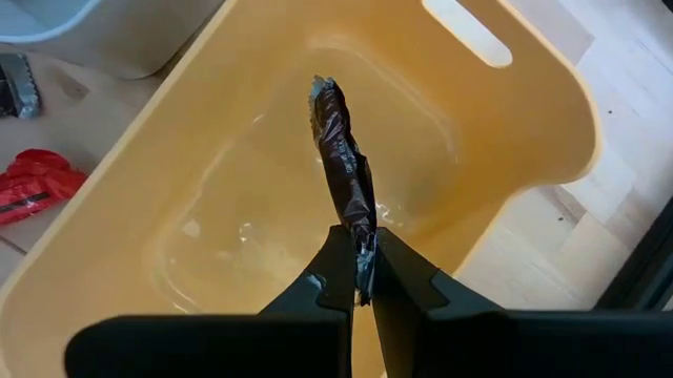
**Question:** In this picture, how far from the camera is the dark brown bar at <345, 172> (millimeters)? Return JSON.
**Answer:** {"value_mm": 108}

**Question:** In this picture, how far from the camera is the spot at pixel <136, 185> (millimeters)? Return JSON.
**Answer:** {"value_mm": 128}

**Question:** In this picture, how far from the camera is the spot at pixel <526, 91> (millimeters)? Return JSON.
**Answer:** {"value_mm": 144}

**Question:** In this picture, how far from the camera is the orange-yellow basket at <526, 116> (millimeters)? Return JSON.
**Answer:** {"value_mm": 150}

